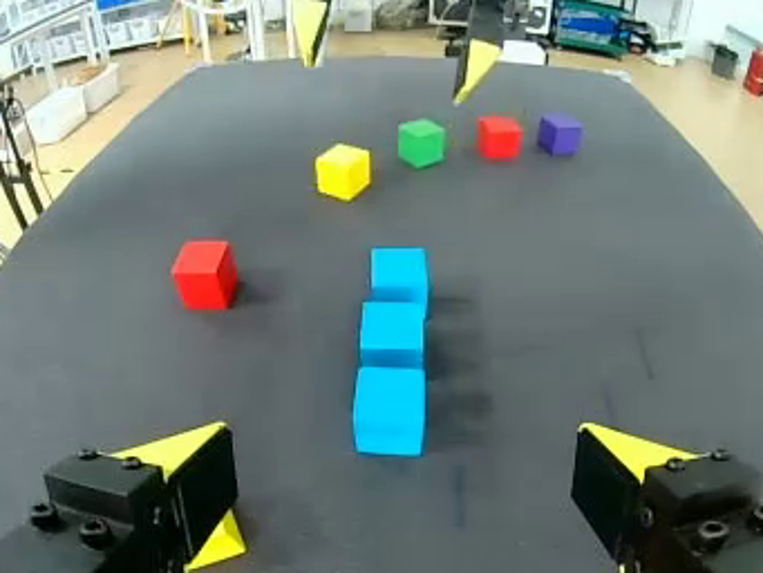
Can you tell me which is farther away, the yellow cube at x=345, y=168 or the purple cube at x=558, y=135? the purple cube
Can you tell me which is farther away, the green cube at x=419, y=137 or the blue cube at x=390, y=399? the green cube
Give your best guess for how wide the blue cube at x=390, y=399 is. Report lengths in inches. approximately 1.1 inches
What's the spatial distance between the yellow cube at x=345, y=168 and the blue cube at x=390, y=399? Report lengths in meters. approximately 0.203 meters
